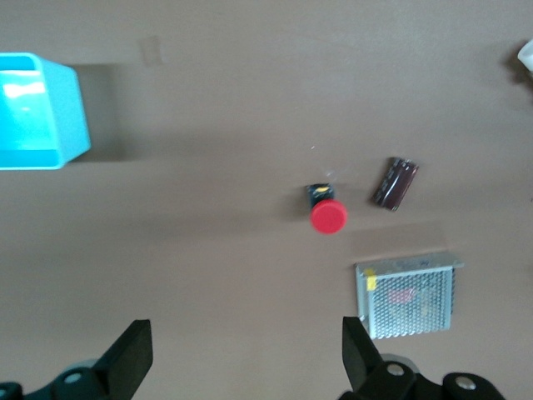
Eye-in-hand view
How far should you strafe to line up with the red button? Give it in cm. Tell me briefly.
Roughly 7.2cm to the right for the red button.
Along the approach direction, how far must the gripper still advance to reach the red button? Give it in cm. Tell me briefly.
Around 17.8cm to go.
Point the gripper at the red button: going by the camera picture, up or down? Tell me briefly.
Nudge it up.
